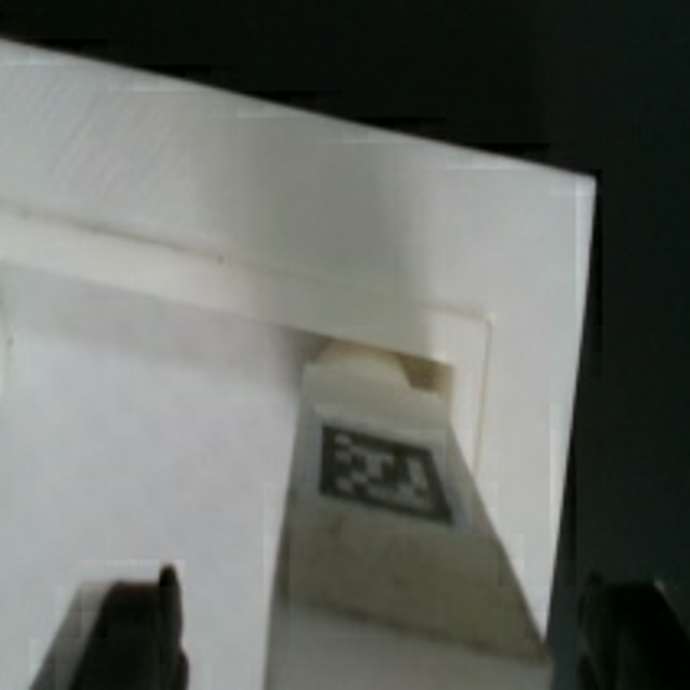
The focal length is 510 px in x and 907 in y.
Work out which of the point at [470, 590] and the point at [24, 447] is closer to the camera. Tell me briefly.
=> The point at [470, 590].
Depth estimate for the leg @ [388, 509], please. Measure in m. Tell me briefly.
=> 0.074 m, roughly.
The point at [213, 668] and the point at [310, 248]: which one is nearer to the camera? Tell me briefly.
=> The point at [310, 248] is closer.
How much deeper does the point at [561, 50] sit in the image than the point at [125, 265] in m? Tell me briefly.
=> 0.020 m more distance.
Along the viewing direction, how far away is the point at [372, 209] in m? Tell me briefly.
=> 0.113 m from the camera.
